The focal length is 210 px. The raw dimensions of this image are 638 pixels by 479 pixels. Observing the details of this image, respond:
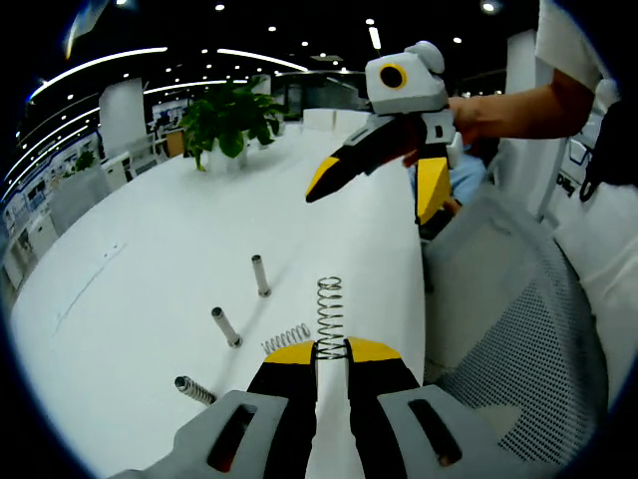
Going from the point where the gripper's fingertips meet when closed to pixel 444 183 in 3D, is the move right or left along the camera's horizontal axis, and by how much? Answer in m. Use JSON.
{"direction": "right", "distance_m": 0.078}

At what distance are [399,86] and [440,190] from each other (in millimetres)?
119

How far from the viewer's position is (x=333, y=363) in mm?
192

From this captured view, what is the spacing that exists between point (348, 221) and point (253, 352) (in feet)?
0.944

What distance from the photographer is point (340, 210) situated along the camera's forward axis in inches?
17.17

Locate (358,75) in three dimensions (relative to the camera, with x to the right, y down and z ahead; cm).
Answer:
(89.5, -475.3, 455.0)

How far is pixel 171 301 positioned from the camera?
0.751ft

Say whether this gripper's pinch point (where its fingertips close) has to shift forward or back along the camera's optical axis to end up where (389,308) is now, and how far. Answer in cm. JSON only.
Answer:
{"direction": "forward", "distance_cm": 13.4}

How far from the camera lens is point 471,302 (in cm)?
21.2

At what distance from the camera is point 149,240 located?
32.6 centimetres

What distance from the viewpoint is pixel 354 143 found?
197 millimetres

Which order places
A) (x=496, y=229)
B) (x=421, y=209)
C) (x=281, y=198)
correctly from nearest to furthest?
(x=421, y=209) < (x=496, y=229) < (x=281, y=198)

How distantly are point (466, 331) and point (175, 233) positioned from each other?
516 millimetres

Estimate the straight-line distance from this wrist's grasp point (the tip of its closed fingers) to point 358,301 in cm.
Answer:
14.7

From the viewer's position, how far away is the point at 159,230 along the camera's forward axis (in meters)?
0.358

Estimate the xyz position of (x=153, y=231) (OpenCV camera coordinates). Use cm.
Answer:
(-38.8, -2.7, 35.4)

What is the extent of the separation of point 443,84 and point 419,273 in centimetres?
26.0

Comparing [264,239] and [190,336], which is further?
[264,239]

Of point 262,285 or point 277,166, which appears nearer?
point 262,285

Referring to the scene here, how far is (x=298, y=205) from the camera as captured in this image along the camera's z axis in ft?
1.464

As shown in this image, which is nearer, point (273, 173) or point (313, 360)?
point (313, 360)

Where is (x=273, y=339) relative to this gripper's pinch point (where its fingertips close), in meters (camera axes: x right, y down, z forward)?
(-0.061, 0.045, 0.091)

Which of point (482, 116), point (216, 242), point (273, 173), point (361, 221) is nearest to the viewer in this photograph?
point (482, 116)

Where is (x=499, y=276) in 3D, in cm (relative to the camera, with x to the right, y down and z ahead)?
(20.7, 4.0, 18.7)

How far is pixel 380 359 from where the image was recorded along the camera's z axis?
8.2 centimetres

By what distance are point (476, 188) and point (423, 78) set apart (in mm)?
902

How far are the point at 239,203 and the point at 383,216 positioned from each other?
31.9 cm
